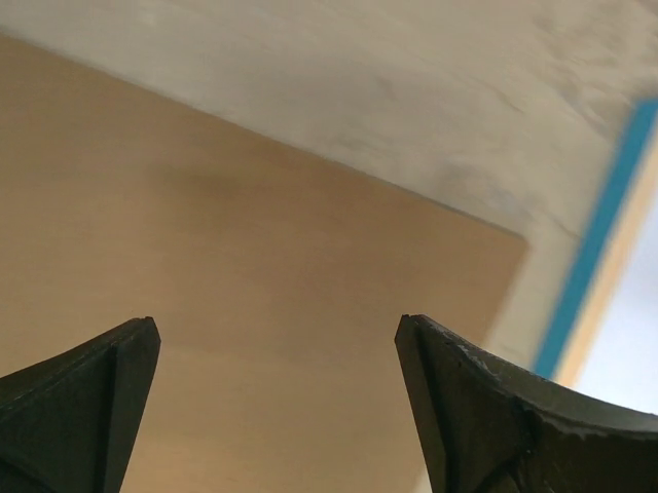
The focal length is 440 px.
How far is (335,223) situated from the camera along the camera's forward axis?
23.8cm

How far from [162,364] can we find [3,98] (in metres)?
0.151

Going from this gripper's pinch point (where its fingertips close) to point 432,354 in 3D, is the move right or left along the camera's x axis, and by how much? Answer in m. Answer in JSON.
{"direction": "right", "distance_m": 0.045}

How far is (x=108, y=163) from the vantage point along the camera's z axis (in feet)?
0.684

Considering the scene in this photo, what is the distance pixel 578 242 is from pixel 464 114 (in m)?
0.108

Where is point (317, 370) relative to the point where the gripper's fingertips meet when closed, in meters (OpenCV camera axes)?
(0.010, 0.045, 0.107)

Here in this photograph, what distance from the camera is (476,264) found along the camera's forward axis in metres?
0.261

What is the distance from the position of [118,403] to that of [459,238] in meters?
0.198

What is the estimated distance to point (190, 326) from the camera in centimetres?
23.4

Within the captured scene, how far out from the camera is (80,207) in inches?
8.26

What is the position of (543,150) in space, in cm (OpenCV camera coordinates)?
(12.0, -5.4, 25.5)

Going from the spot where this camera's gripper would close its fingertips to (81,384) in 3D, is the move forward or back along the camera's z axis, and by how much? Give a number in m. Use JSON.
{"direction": "back", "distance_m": 0.053}

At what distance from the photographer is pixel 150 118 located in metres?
0.208

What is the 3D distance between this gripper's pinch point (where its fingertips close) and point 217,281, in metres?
0.095

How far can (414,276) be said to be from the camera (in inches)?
10.02

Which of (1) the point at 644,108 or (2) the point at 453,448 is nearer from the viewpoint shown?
(2) the point at 453,448

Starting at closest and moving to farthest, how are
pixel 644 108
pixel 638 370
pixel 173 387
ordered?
pixel 173 387 → pixel 644 108 → pixel 638 370

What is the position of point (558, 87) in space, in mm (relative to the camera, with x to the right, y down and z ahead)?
(126, -87, 249)

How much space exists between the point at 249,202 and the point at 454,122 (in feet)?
0.386

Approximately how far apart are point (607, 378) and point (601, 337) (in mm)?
31

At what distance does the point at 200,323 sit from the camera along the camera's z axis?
0.234 meters

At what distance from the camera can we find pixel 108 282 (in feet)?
0.721

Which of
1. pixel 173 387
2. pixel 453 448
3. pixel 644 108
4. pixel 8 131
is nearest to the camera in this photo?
pixel 453 448

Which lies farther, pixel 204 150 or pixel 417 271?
pixel 417 271

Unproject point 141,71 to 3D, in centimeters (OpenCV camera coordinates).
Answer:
(-8.9, -8.3, 20.3)

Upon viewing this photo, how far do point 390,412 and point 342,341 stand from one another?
5.8 centimetres

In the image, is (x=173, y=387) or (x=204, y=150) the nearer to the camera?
(x=204, y=150)
